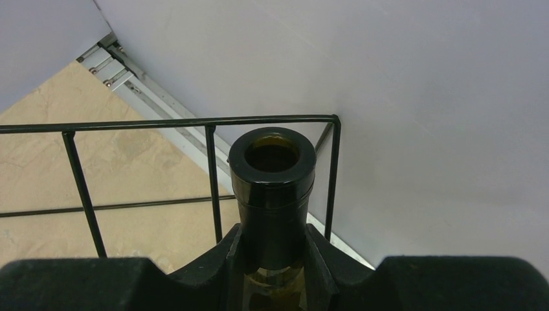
pixel (x=489, y=252) depth from viewpoint ... 0.183 m
pixel (x=503, y=57) depth from viewpoint ... 0.096 m
pixel (x=455, y=298) depth from viewpoint ... 0.030 m
pixel (x=270, y=289) depth from viewpoint ... 0.128 m
pixel (x=112, y=221) depth from viewpoint ... 0.331 m
pixel (x=106, y=236) depth from viewpoint ... 0.325 m
